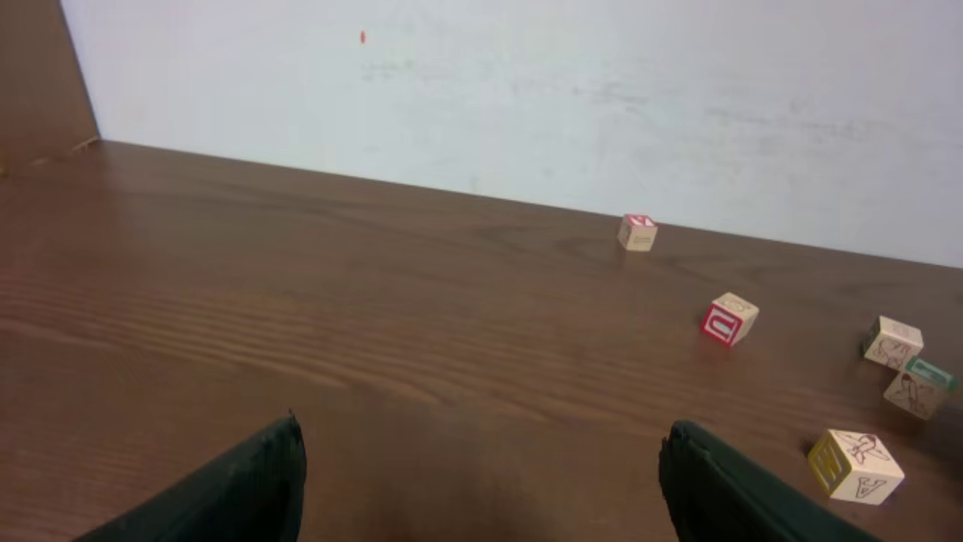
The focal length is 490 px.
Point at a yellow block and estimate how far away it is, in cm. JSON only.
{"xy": [856, 465], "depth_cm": 27.7}
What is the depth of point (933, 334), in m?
0.463
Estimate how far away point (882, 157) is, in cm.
54.3
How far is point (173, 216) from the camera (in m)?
0.494
